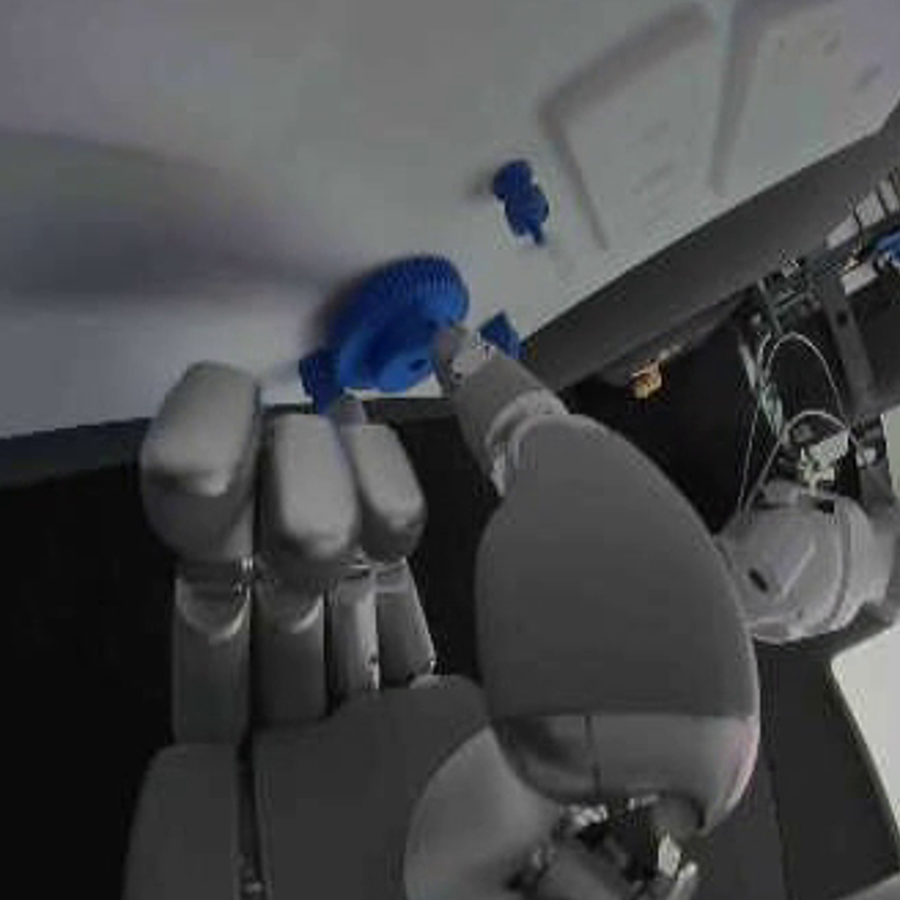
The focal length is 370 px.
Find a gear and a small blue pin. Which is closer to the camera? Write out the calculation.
Gear: pixel (393, 325), depth ≈ 13.1 cm
Small blue pin: pixel (517, 198), depth ≈ 9.8 cm
Compare the depths: 9.8 < 13.1
Closer: small blue pin
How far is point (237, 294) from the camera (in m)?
0.097
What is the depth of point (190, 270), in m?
0.078
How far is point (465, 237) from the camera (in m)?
0.124
